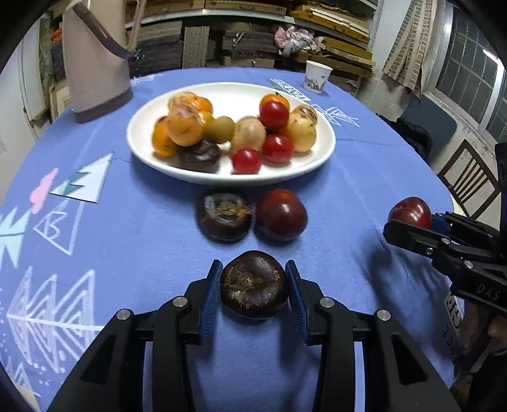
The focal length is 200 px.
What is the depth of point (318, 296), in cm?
8.6
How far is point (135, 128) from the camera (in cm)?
18.1
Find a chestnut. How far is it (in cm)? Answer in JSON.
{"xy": [253, 284], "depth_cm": 10.2}
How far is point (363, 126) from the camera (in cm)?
33.9
